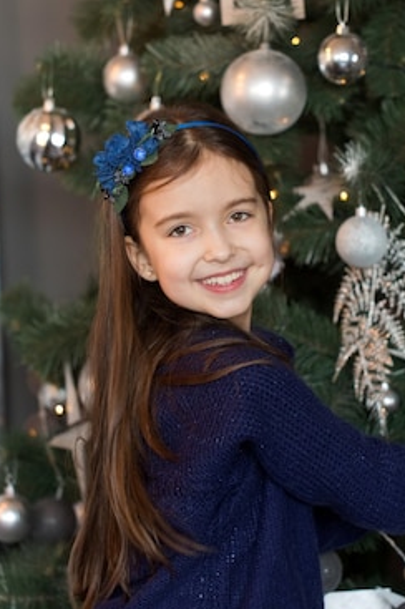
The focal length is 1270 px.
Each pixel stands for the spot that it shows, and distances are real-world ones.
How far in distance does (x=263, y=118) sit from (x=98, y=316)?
1.13 ft

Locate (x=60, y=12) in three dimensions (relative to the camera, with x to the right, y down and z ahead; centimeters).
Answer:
(-25, -52, 224)

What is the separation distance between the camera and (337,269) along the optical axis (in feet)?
5.77

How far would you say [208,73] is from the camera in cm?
167

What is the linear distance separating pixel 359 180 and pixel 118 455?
489 mm

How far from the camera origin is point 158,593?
4.10 feet

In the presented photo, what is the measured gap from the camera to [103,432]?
1.35 metres

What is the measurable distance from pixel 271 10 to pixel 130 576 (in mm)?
730

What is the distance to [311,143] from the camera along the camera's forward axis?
1.97 meters

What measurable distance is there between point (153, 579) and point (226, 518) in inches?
3.7

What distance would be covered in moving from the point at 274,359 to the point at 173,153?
0.79 ft

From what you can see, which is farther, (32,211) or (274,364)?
(32,211)

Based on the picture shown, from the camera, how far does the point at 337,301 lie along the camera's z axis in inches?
62.8

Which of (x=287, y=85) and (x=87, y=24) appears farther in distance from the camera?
(x=87, y=24)

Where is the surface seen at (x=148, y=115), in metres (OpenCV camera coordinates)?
(-0.06, -0.21, 1.41)

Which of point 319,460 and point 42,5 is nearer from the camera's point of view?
point 319,460

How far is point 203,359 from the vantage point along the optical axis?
127cm

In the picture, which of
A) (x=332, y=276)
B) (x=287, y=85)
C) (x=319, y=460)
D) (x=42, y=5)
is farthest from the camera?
(x=42, y=5)

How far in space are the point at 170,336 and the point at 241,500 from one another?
20 cm

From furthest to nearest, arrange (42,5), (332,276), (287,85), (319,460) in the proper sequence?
(42,5), (332,276), (287,85), (319,460)

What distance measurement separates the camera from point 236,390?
122cm

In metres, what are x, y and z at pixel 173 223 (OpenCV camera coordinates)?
(-0.03, -0.08, 1.31)

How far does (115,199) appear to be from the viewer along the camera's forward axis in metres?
1.35
